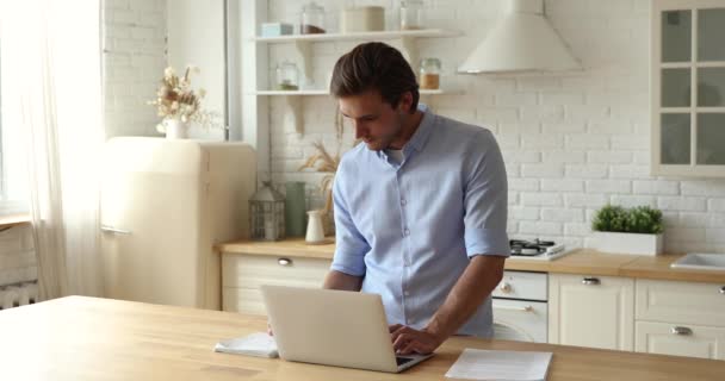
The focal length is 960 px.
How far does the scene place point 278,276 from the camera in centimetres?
496

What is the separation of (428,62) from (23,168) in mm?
2122

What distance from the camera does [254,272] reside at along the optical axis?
16.5 feet

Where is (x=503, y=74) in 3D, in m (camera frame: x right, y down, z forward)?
(0.74, -0.61, 4.98)

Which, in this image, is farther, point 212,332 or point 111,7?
point 111,7

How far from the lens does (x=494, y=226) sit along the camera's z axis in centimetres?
267

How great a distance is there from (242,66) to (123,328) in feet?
9.47

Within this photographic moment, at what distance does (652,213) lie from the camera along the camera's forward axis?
461cm

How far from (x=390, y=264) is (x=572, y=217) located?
89.7 inches

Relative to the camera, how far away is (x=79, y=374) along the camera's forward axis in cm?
242

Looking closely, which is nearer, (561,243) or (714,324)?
(714,324)

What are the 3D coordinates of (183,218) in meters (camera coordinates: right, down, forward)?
(-0.93, 0.15, 4.97)

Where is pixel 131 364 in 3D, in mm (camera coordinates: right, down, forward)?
(-602, 455, 2490)

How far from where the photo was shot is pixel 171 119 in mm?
5238

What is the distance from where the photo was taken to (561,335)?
14.2 feet

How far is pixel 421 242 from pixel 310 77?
2.84m

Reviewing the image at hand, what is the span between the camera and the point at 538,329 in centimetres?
436

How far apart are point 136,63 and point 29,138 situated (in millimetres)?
966

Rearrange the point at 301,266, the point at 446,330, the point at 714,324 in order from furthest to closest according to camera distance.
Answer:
1. the point at 301,266
2. the point at 714,324
3. the point at 446,330

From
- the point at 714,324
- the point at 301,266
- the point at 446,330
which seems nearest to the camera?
the point at 446,330

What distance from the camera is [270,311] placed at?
244 centimetres

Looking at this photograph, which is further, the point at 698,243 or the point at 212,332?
the point at 698,243

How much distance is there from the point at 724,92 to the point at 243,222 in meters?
2.60
